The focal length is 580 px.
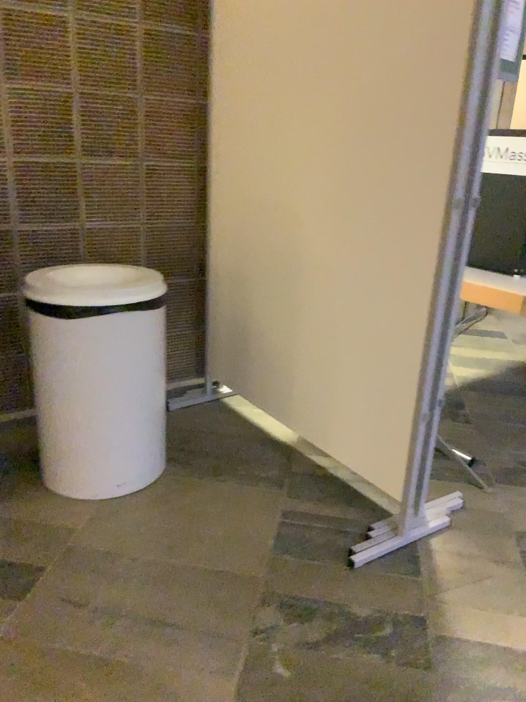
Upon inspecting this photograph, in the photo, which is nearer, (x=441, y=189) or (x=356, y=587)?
(x=441, y=189)

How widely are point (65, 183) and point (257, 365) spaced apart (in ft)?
3.38

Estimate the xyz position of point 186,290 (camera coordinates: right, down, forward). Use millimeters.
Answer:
(-354, -246, 2736)

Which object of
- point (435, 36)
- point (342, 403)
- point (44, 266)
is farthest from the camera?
point (44, 266)

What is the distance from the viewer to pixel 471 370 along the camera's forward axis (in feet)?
11.0

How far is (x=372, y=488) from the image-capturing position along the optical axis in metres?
1.95

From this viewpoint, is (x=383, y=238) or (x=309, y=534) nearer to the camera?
(x=383, y=238)

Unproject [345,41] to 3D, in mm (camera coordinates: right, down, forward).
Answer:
(241, -872, 1689)

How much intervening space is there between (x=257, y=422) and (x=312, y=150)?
119 cm

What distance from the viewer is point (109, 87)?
2.26 meters

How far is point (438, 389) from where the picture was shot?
5.94 ft

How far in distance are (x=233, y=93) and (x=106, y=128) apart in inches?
20.4

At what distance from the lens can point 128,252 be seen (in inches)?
99.0

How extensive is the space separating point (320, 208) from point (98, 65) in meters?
1.06

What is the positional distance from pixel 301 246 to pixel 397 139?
52 cm

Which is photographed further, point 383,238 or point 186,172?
point 186,172

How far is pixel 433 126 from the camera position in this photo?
4.91ft

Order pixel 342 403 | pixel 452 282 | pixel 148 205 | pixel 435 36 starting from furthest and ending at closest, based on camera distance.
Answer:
1. pixel 148 205
2. pixel 342 403
3. pixel 452 282
4. pixel 435 36

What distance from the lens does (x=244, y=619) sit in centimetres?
151

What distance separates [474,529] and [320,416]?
2.02 feet

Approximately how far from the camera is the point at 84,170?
2.30m

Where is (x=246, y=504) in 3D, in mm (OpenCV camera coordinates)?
(-53, 553, 2006)

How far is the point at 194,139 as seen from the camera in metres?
2.52
